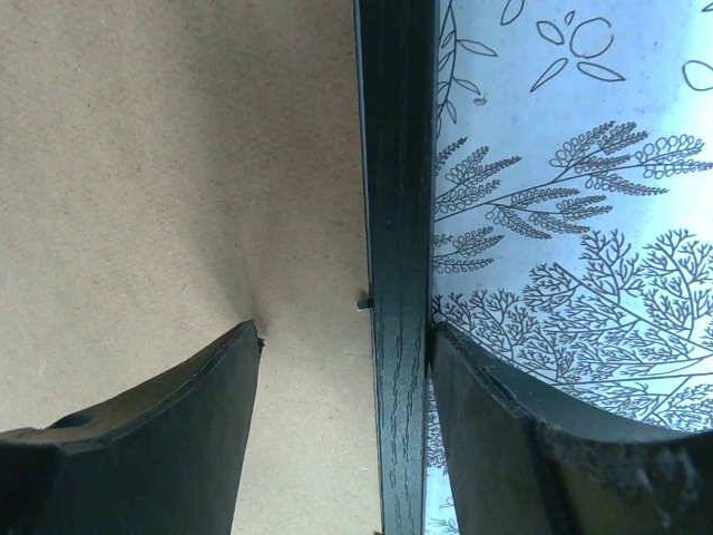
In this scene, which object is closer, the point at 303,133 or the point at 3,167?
the point at 303,133

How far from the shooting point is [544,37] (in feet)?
0.343

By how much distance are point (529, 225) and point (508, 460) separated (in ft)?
0.225

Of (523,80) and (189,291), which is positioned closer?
(523,80)

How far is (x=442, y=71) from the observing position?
0.112m

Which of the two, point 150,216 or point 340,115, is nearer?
point 340,115

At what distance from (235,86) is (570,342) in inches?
4.61

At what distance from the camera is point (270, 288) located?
0.145m

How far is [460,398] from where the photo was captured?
110 mm

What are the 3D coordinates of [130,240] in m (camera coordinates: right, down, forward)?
(-0.072, -0.009, 0.152)

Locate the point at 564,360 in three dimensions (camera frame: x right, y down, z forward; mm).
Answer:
(63, 28, 147)

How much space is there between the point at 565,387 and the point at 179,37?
0.147 meters

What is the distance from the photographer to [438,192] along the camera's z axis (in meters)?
0.128

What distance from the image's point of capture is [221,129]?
12.3 centimetres

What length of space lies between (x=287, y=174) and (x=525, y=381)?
76 mm

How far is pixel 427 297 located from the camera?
0.137 m

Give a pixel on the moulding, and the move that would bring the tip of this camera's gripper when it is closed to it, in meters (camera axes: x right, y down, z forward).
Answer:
(394, 166), offset (0.014, -0.045, -0.030)

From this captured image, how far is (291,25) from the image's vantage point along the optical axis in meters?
0.110
